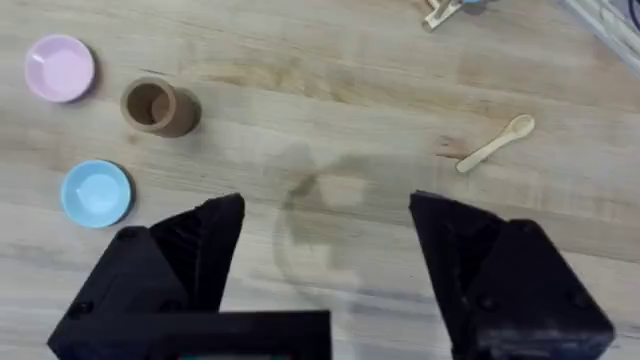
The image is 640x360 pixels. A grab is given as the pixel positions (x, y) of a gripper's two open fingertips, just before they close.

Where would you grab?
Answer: [[147, 142], [177, 78]]

